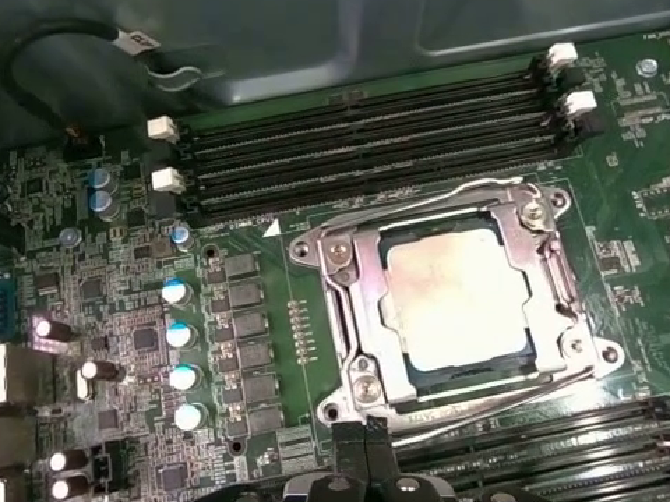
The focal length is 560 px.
<question>is the camera less than 400 millimeters away from the motherboard socket at (x=345, y=310)
Format: JSON</question>
<answer>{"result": true}</answer>
<question>The cpu at (x=457, y=294) is less than 100 millimeters from camera, true? Format: JSON</question>
<answer>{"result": false}</answer>
<question>i need the depth for pixel (x=130, y=28)
Measure in mm. Format: JSON</question>
<answer>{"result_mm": 168}</answer>
<question>I'm checking: pixel (x=452, y=190) further than 440 millimeters from the camera? Format: JSON</question>
<answer>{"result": false}</answer>
<question>Which of these is closer to the viewer: pixel (x=164, y=9) or pixel (x=295, y=338)? Format: JSON</question>
<answer>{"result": "pixel (x=164, y=9)"}</answer>
<question>Depth of pixel (x=131, y=120) from the viewer (mm)? Format: JSON</question>
<answer>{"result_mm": 211}</answer>
